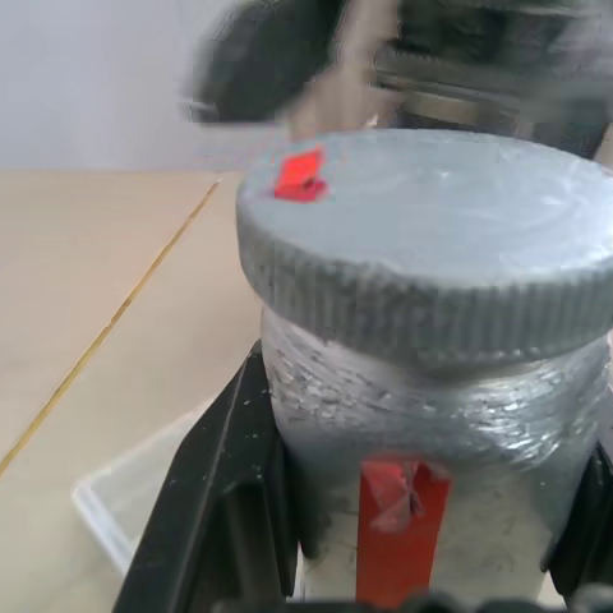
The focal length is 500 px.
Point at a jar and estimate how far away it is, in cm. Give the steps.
Position in the image: (441, 479)
Endpoints: (266, 367), (605, 367)
Size in the image = 605 - 266 = 339 px
Physical size ≈ 4.1 cm
Depth = focal length × physical size / size in the image = 500 × 4.1 / 339 = 6.0 cm
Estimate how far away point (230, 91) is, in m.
0.106
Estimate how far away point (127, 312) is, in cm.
38.7
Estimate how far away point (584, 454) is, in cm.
6.2
